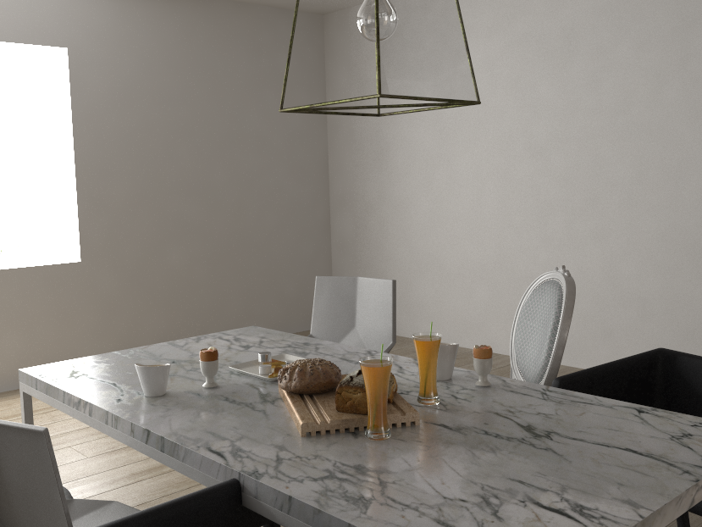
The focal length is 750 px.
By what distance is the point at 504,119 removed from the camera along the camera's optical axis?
456 cm

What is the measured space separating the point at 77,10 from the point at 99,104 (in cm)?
55

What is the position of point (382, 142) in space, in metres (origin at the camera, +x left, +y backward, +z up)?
(-0.22, -5.33, 0.86)

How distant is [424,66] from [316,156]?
423cm

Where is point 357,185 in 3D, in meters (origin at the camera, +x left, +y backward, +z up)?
(-0.05, -5.56, 0.57)

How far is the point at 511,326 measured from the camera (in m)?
4.68

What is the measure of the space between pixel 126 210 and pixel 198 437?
3.32 meters

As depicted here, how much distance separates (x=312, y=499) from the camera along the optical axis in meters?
1.27

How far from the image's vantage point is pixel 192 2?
16.0 feet

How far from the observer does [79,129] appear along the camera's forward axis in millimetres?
4412

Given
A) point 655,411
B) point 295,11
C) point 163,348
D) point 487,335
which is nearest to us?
point 295,11

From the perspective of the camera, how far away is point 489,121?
4.65 meters

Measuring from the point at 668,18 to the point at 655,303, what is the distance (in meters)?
1.46

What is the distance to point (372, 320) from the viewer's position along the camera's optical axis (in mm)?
2882

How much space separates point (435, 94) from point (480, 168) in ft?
10.8

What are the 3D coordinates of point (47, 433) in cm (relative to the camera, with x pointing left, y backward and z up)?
(48, -119, -27)

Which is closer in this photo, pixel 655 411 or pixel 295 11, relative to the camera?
pixel 295 11

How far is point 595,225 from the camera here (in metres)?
4.20

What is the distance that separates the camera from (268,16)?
5302 mm

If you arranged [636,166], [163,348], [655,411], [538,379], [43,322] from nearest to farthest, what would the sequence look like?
[655,411] → [538,379] → [163,348] → [636,166] → [43,322]

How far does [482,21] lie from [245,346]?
9.85 ft

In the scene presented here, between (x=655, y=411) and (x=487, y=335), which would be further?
(x=487, y=335)

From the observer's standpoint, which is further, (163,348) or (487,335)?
(487,335)
